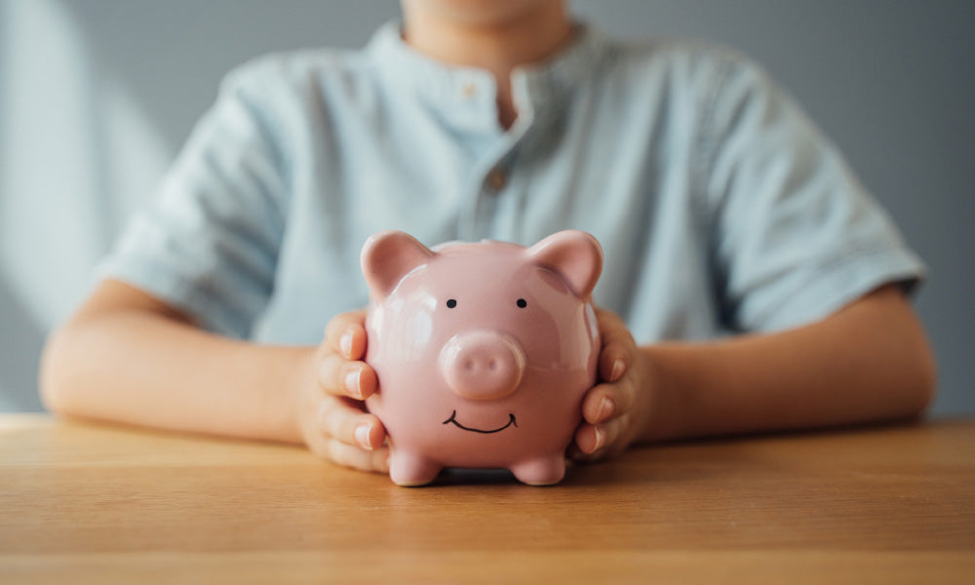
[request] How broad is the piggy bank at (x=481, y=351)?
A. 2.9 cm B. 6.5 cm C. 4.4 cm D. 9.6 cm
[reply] D.
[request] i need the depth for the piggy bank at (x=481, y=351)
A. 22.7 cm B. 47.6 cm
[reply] B.
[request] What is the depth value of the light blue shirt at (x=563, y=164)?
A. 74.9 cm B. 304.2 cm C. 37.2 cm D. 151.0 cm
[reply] A.
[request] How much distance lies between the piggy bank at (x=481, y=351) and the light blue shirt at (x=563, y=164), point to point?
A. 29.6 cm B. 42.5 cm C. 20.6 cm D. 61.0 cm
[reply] A.
